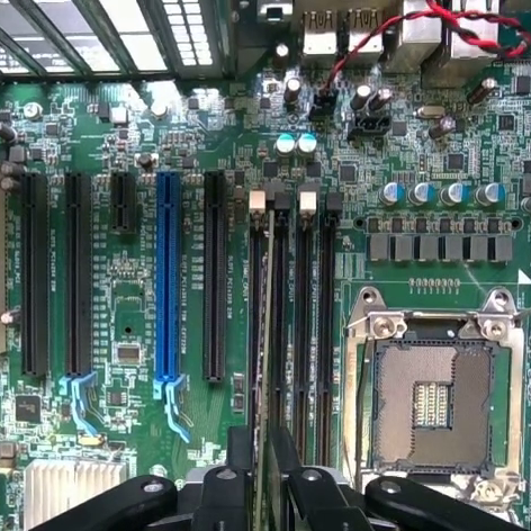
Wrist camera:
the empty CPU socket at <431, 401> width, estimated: 4.9cm
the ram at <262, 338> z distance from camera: 19.5cm
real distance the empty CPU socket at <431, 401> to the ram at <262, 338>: 7.9cm
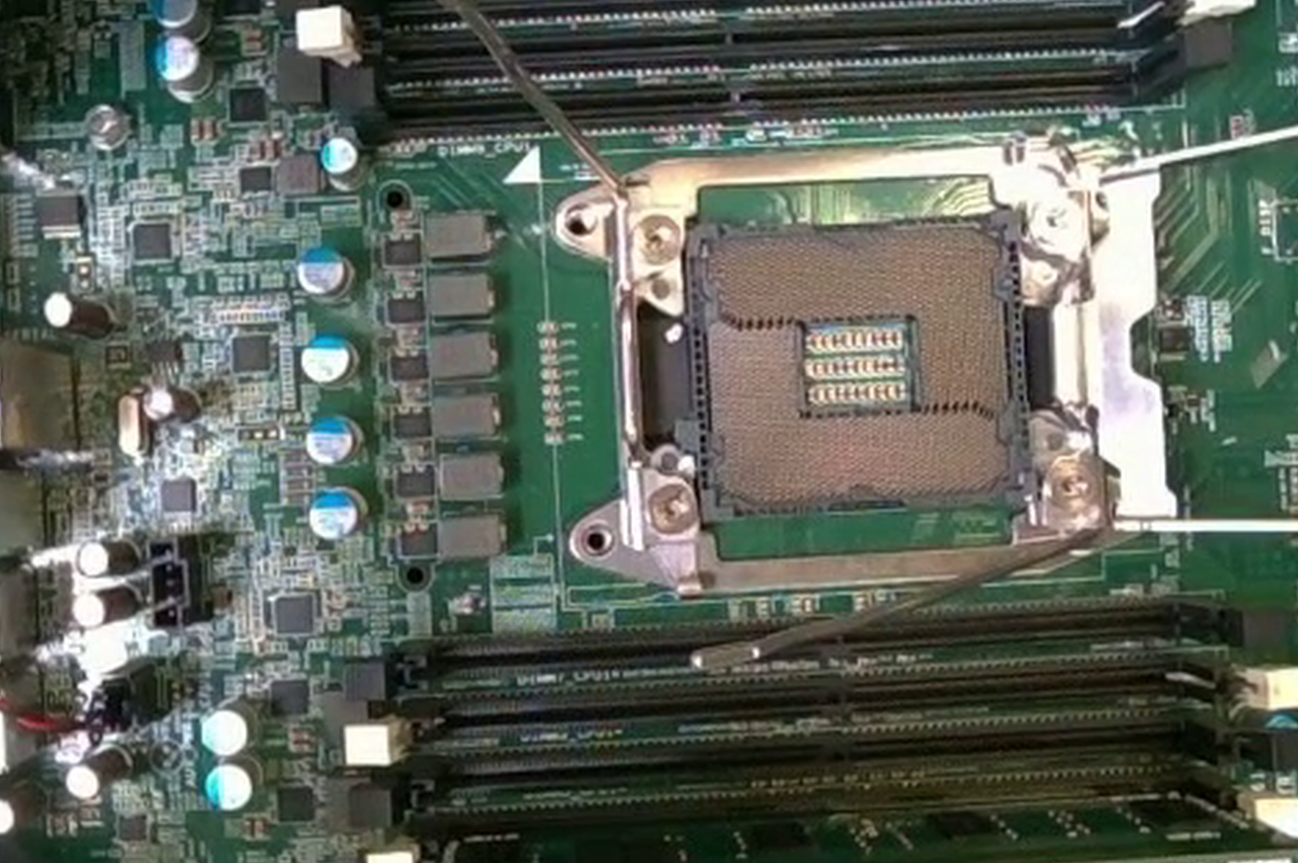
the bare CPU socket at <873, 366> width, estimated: 5.8cm
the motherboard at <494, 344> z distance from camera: 18.9cm
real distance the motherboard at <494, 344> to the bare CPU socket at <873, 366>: 6.7cm
